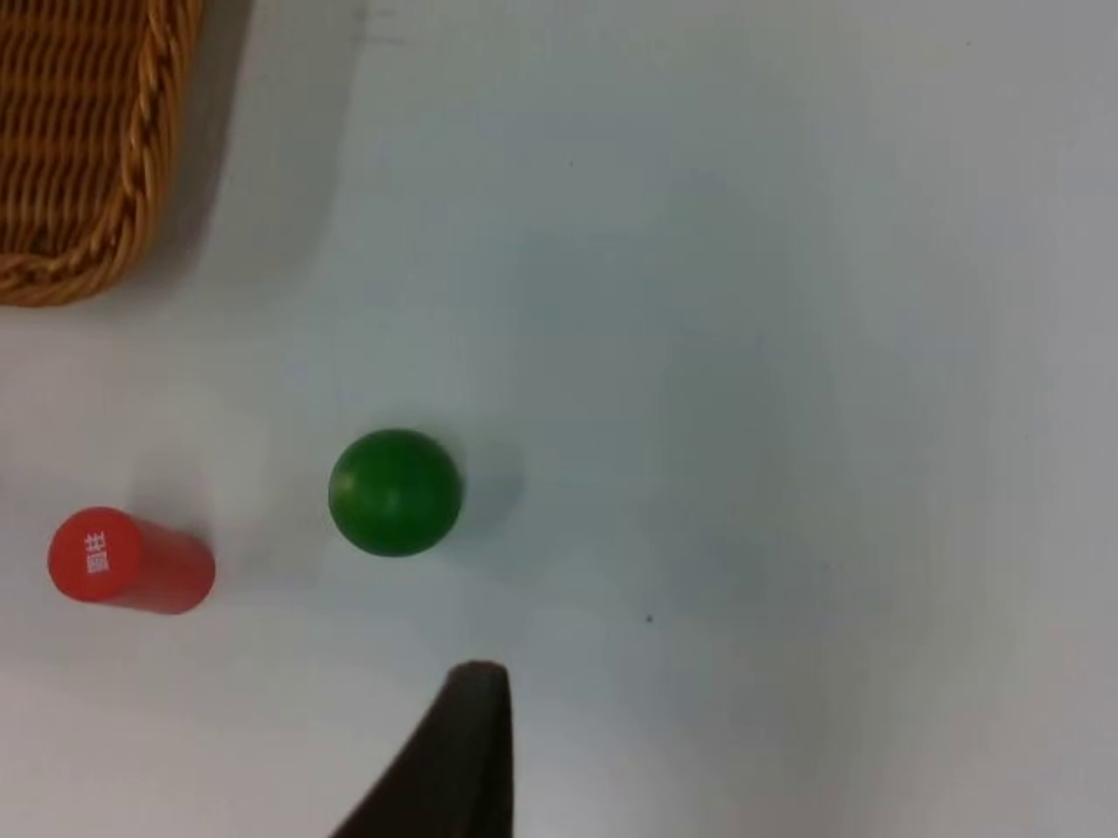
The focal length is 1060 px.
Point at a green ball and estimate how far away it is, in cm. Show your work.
Position in the image: (397, 489)
Endpoints: (329, 493), (463, 493)
Size in the image = 463 - 329 = 134 px
Real size ~ 4.4 cm
Distance = focal length * real size / size in the image = 1060 * 4.4 / 134 = 34.8 cm
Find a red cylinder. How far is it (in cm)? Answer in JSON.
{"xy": [128, 561], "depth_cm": 31.9}
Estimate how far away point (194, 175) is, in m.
0.42
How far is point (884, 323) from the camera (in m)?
0.39
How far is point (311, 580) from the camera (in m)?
0.37
